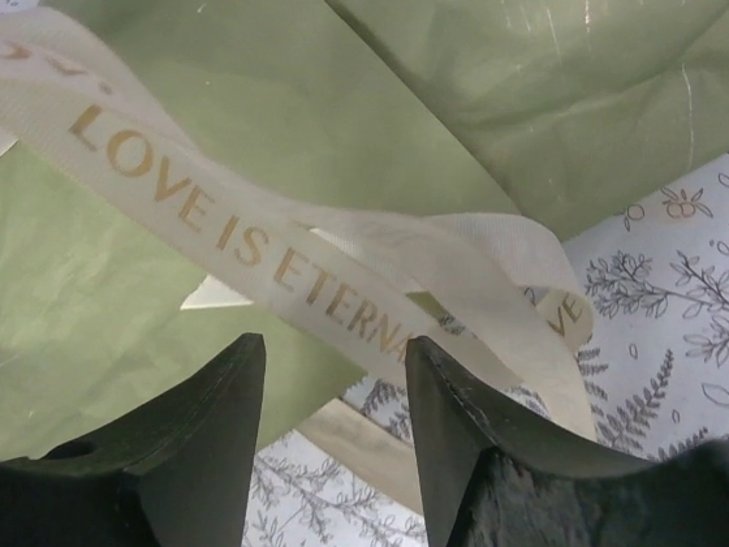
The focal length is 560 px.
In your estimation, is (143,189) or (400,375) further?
(400,375)

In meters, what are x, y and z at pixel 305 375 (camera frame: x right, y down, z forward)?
(-0.019, 0.033, 0.181)

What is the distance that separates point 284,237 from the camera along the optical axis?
13.5 centimetres

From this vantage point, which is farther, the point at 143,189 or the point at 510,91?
the point at 510,91

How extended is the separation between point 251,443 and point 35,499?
0.085 meters

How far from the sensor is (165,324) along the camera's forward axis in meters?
0.204

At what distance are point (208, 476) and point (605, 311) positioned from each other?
0.547ft

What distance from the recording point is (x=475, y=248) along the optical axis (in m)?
0.156

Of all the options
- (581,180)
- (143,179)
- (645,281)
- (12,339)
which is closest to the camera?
(143,179)

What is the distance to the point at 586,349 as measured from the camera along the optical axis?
0.685 feet

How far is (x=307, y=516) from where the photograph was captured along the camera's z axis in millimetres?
231

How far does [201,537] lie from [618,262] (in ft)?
0.583

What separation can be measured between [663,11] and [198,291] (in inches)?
6.73

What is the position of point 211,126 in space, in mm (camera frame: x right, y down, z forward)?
(-55, -53, 200)

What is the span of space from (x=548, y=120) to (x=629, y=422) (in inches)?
4.32

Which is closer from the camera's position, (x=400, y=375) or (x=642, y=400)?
(x=400, y=375)

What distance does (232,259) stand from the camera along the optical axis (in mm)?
129

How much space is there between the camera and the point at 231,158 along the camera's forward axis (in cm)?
20.0

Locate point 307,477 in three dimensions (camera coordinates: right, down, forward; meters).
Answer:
(-0.024, 0.085, 0.232)

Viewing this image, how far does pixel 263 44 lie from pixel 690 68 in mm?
136

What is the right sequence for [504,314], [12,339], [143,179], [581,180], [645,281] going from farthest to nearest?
1. [12,339]
2. [645,281]
3. [581,180]
4. [504,314]
5. [143,179]

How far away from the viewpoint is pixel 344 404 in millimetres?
229

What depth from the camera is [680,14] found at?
16.4 cm
